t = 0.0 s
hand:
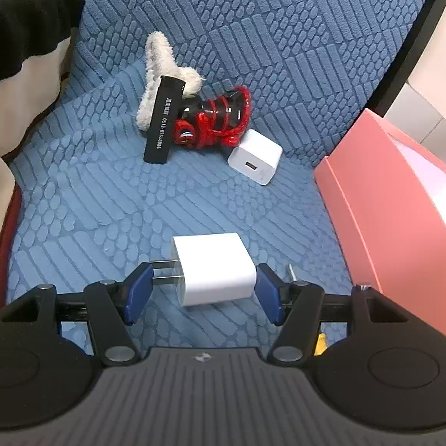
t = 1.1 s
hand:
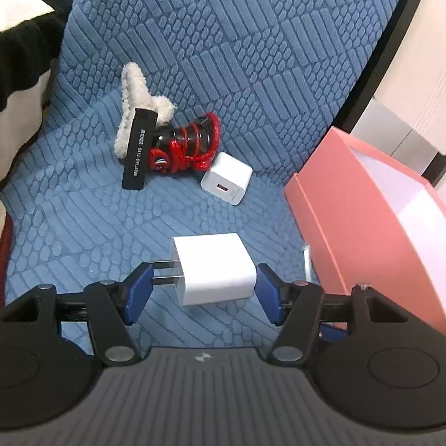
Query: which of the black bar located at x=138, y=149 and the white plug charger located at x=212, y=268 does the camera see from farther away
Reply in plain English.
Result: The black bar is the farther one.
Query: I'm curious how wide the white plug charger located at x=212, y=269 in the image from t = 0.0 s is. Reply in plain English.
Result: Looks like 42 mm.
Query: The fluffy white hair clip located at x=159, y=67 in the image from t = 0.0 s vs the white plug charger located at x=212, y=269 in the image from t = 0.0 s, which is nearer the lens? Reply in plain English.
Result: Going with the white plug charger.
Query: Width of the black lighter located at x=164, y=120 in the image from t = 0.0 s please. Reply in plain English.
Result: roughly 23 mm
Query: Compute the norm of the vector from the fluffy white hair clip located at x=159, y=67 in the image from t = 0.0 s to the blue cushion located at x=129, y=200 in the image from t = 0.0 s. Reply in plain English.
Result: Approximately 143 mm.
